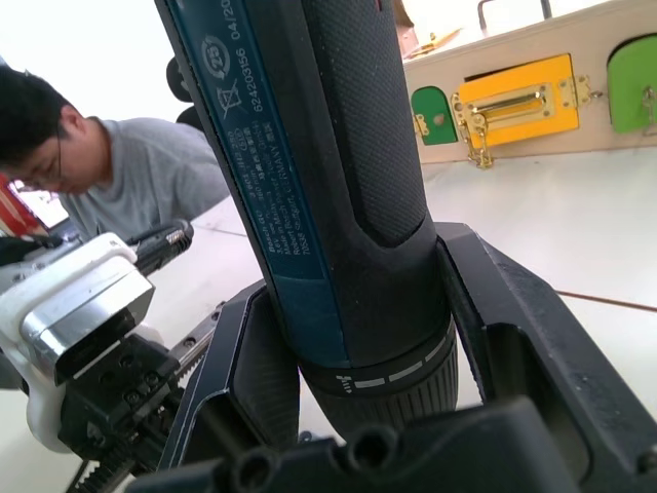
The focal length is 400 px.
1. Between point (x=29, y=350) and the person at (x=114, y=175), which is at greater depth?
person at (x=114, y=175)
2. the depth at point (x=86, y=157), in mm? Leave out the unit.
822
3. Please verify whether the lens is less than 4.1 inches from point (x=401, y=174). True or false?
True
